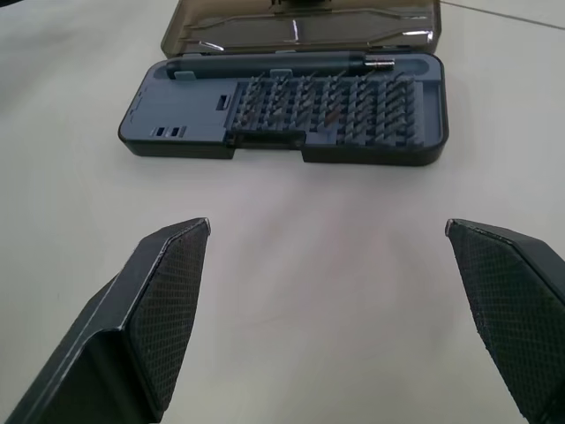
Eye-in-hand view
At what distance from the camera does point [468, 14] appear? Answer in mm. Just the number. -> 260
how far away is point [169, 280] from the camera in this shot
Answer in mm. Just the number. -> 71
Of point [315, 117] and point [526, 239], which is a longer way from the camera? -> point [315, 117]
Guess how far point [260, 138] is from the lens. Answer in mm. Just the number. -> 216
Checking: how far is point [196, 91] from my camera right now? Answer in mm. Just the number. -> 241
